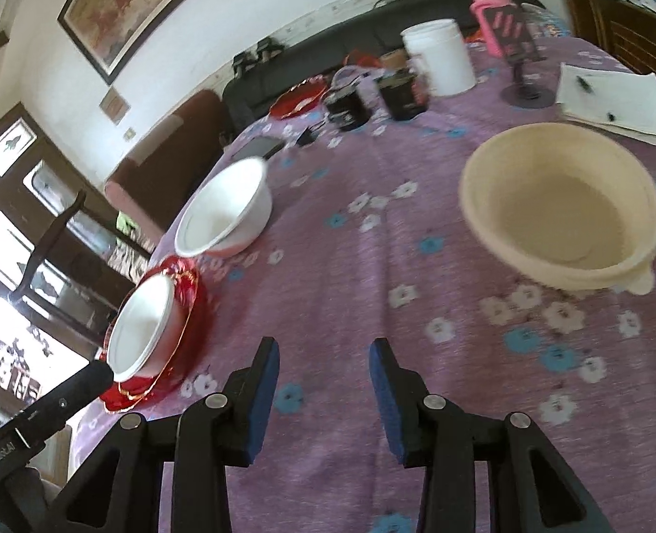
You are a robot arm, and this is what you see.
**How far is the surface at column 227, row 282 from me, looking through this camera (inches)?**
The surface at column 227, row 282 has a depth from the camera of 12.4 inches.

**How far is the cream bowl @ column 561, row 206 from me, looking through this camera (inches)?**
The cream bowl @ column 561, row 206 has a depth from the camera of 6.6 inches.

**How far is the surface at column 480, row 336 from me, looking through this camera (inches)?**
The surface at column 480, row 336 has a depth from the camera of 6.1 inches.

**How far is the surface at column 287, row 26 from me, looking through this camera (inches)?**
The surface at column 287, row 26 has a depth from the camera of 48.7 inches.

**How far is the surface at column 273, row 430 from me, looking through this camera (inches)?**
The surface at column 273, row 430 has a depth from the camera of 7.1 inches.

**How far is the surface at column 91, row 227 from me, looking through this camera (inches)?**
The surface at column 91, row 227 has a depth from the camera of 96.2 inches.

